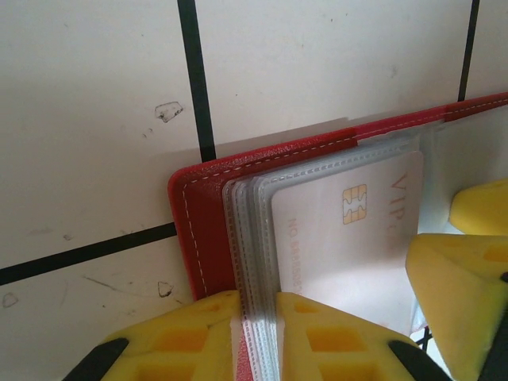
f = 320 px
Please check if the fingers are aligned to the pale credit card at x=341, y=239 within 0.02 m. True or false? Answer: False.
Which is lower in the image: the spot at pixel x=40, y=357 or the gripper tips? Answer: The spot at pixel x=40, y=357.
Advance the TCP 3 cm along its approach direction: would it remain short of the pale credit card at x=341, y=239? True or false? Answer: False.
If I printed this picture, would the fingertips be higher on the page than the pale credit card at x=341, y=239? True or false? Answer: False.
